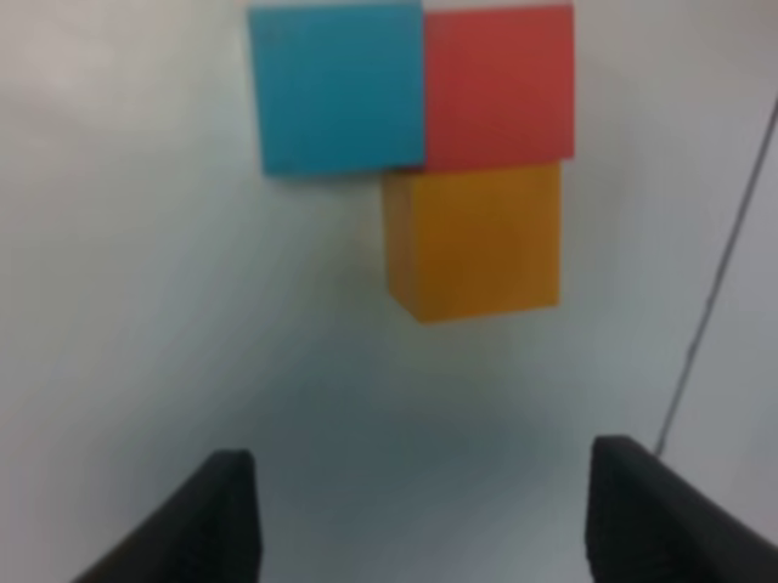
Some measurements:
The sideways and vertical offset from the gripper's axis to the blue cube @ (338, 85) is 1.5 centimetres to the left and 5.4 centimetres up.
